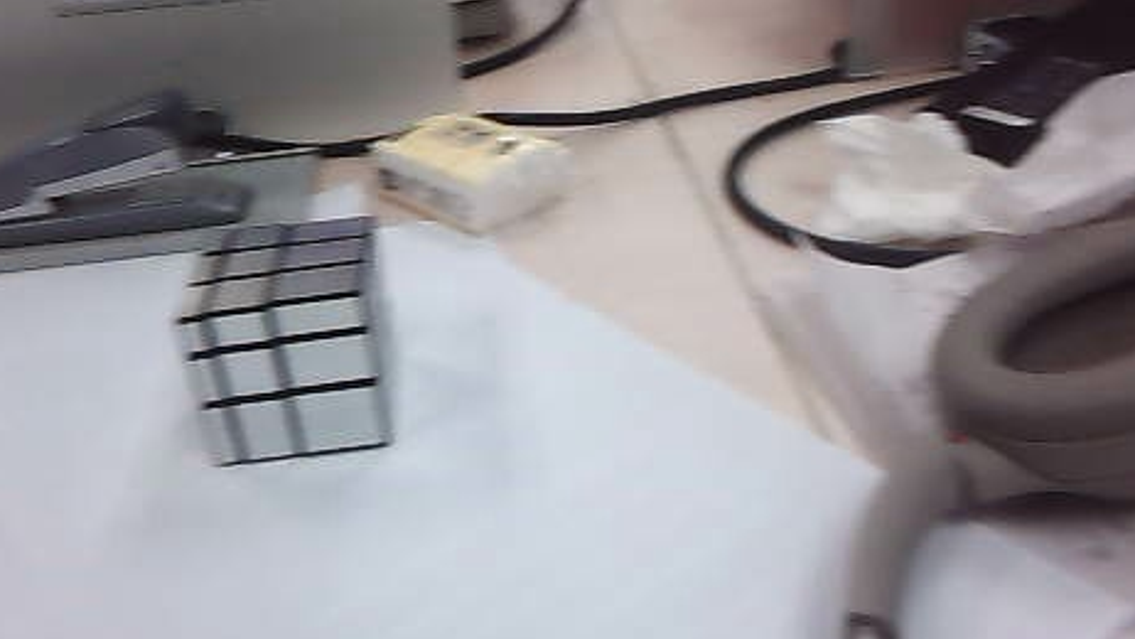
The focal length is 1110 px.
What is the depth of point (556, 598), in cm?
30.3
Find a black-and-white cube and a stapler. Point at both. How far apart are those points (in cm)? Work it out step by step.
Black-and-white cube: at (288, 345), depth ≈ 34.4 cm
Stapler: at (82, 180), depth ≈ 50.7 cm
Difference in the image plane ≈ 14.3 cm
Depth difference = 50.7 − 34.4 = 16.3 cm
Total distance = √(difference in the image plane² + depth difference²) = √(14.3² + 16.3²) = 21.7 cm
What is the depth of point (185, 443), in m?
0.38
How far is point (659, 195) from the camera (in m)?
0.51
